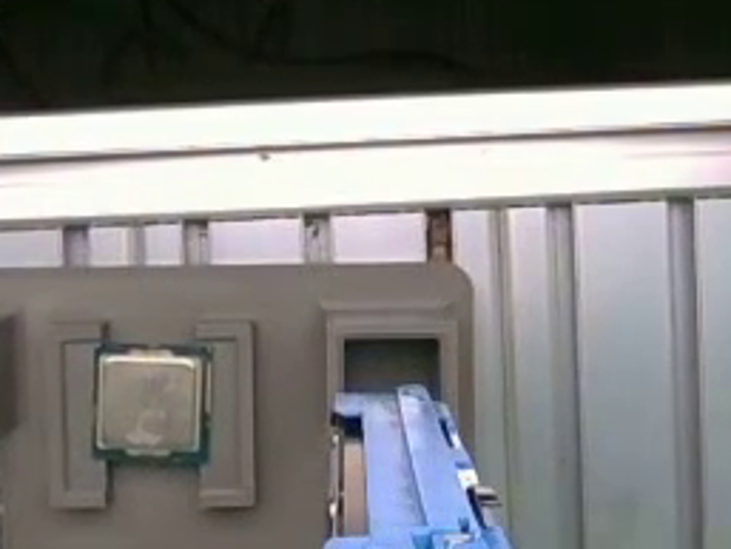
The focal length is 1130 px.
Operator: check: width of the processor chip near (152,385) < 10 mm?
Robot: no
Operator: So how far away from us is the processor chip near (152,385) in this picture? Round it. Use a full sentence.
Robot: From where the picture was taken, the processor chip near (152,385) is about 0.35 m away.
